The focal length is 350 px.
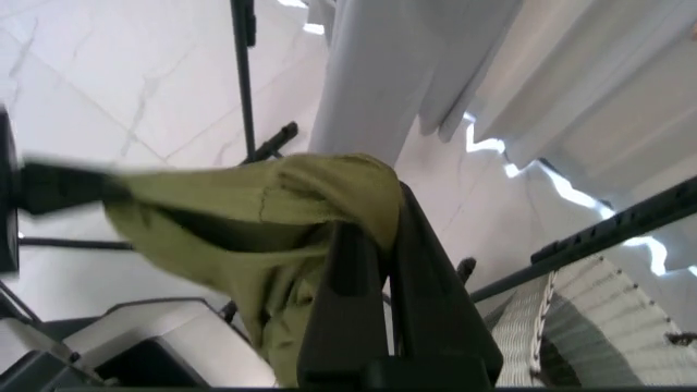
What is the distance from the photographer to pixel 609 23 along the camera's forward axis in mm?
857

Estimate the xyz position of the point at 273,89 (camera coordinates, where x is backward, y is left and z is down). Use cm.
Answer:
(-127.2, 24.8, -38.0)

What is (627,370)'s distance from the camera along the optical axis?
2.263 ft

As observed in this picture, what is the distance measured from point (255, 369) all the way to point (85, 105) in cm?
99.7

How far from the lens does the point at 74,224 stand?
0.93 metres

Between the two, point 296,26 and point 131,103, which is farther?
point 296,26

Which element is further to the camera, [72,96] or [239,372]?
[72,96]

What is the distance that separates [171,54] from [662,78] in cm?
149.8

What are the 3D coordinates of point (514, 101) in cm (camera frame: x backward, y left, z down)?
(-112.0, -55.2, -29.9)

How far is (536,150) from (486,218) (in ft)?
0.95

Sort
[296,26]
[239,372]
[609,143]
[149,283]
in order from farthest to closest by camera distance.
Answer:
[296,26]
[609,143]
[149,283]
[239,372]

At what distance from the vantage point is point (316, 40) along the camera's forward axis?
1.43 metres

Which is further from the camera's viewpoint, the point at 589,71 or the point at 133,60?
the point at 133,60

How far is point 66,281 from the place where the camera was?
0.86 m

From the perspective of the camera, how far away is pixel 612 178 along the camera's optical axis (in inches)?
45.46

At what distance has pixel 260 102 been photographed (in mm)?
1234

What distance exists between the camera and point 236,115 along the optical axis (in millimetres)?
1187

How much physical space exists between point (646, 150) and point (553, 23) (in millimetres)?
480

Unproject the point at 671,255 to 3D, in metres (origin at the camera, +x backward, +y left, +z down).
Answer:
(-1.196, -1.143, 0.210)

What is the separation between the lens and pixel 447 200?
1.18 m

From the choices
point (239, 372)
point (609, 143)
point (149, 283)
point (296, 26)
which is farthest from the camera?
point (296, 26)

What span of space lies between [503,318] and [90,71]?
1402 mm

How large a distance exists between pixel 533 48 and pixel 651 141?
1.420 feet
